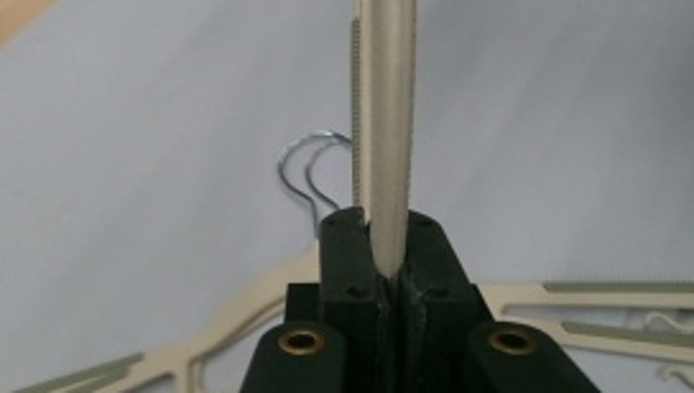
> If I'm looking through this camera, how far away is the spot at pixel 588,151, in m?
0.316 metres
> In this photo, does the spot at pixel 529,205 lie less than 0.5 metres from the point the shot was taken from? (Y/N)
Y
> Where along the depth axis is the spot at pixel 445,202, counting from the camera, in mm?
306 millimetres
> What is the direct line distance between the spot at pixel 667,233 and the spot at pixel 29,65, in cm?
42.7 centimetres
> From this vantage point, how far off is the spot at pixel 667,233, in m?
0.284 metres
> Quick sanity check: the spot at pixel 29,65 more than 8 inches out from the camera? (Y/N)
Y
